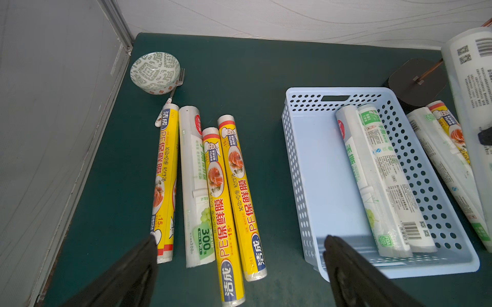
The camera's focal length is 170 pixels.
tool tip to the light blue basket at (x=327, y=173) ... 14 inches
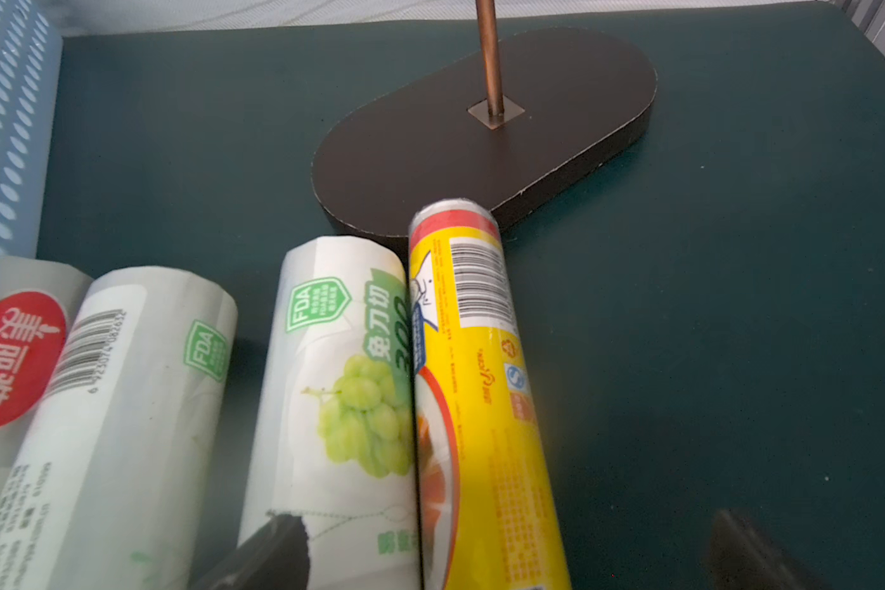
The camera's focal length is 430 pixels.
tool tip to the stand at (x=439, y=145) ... 8 inches
